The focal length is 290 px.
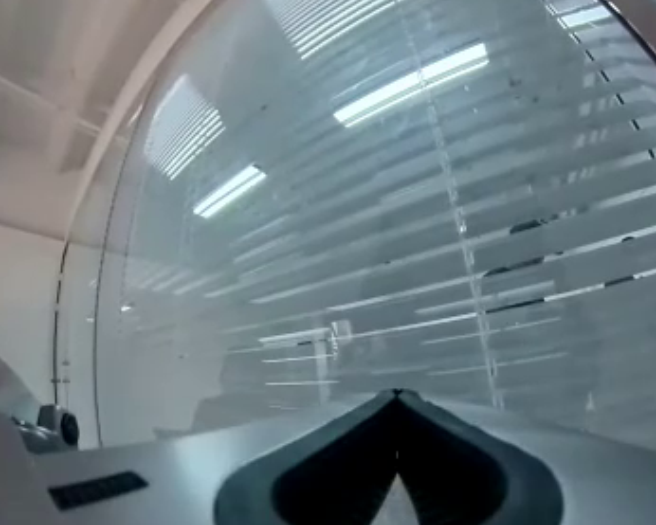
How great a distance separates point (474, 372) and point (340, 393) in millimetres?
103

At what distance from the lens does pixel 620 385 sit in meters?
0.088

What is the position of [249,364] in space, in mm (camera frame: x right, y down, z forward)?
(-79, 99, 280)

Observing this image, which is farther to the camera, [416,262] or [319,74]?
[319,74]

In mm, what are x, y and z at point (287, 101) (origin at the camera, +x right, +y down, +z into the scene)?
(-54, -183, 309)

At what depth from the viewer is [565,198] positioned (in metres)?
0.121

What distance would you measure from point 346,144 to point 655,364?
0.268 m

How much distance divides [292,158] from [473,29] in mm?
206

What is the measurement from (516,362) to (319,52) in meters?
0.368

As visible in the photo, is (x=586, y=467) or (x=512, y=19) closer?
(x=586, y=467)

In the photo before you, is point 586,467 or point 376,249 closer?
point 586,467

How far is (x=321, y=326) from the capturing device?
0.229 metres

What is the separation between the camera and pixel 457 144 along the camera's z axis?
17.2cm

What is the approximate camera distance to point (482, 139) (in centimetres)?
16.0

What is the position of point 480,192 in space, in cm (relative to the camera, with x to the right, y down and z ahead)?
(9.4, -4.4, 15.8)

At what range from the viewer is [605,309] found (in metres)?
0.100

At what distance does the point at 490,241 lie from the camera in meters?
0.149

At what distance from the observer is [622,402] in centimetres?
8.5

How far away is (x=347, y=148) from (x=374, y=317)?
0.477ft

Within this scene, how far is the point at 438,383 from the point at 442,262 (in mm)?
76

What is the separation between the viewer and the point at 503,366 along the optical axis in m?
0.132

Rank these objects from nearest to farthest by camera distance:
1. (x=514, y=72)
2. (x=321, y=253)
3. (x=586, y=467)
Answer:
(x=586, y=467) → (x=514, y=72) → (x=321, y=253)

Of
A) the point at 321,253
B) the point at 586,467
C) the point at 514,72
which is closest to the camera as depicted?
the point at 586,467
